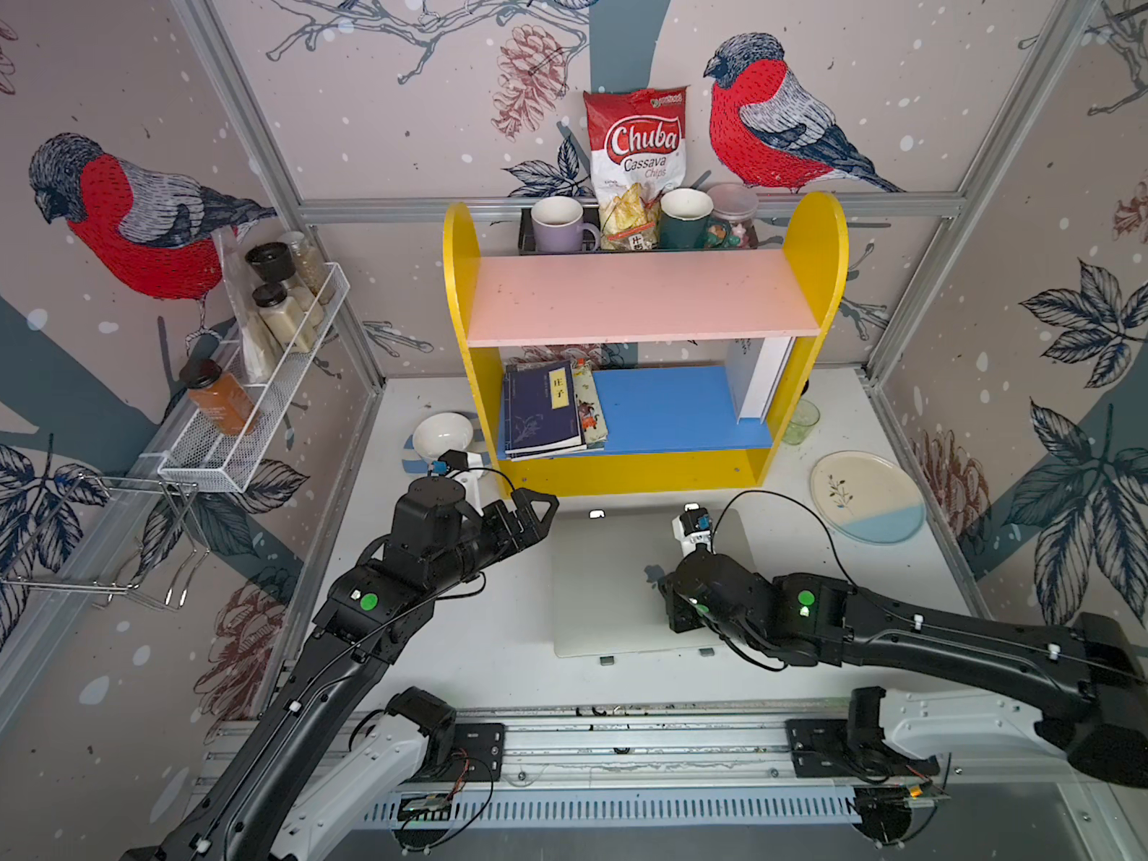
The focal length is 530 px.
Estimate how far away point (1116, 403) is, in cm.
69.8
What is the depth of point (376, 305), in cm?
110.3
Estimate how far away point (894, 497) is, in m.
1.013
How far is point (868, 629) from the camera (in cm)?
49.0
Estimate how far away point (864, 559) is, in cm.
97.3
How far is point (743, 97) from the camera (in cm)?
84.7
